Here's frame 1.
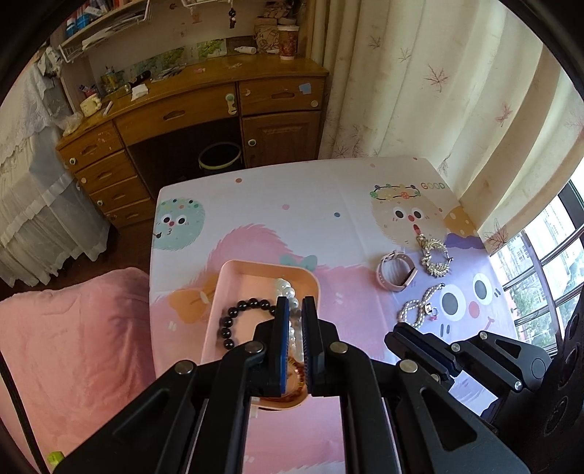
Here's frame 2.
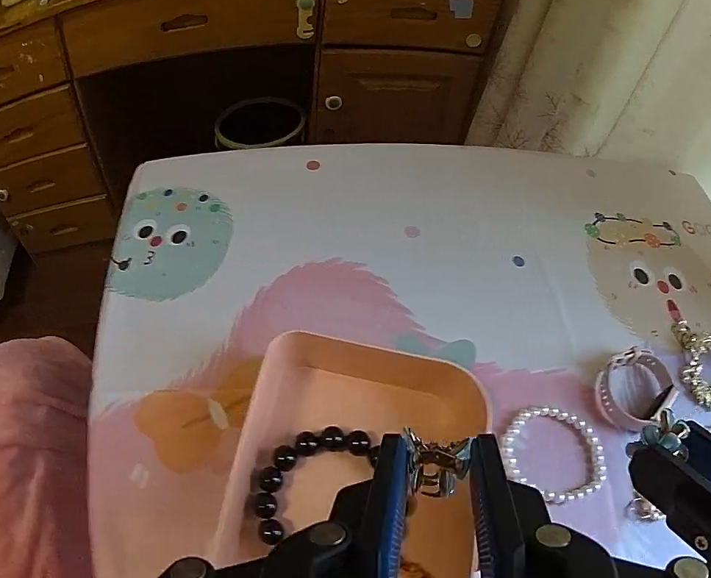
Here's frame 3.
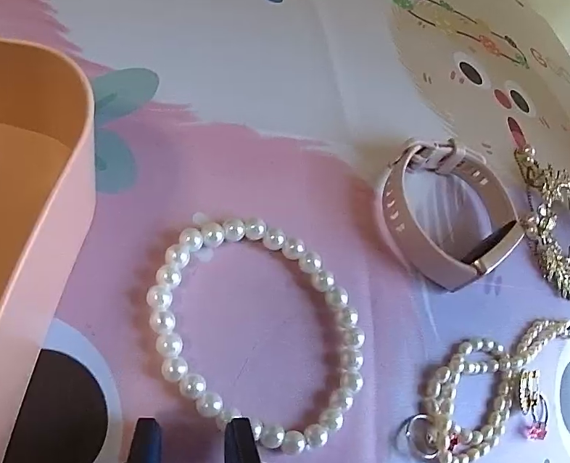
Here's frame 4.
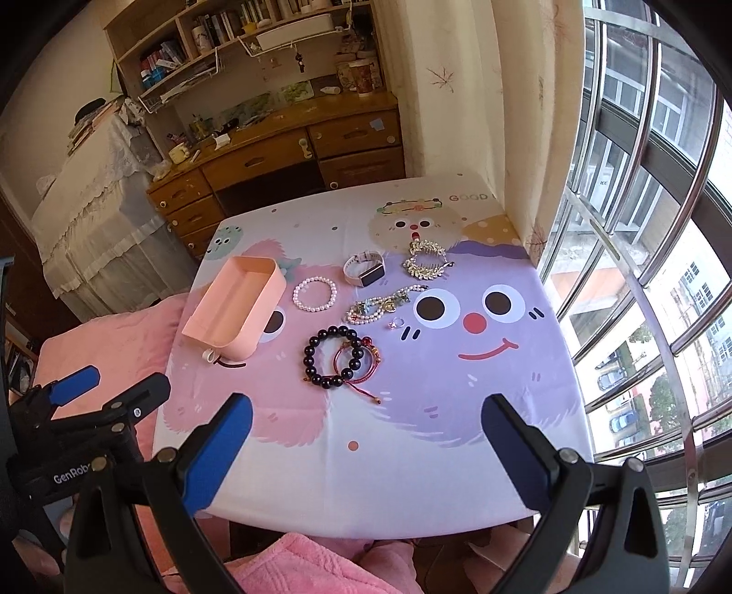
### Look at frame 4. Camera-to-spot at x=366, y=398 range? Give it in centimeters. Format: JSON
{"answer_cm": 34}

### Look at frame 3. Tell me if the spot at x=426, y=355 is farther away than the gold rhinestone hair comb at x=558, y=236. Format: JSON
{"answer": false}

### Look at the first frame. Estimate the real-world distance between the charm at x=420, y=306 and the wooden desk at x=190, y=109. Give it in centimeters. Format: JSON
{"answer_cm": 90}

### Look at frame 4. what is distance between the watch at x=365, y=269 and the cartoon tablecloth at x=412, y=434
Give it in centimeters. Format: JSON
{"answer_cm": 27}

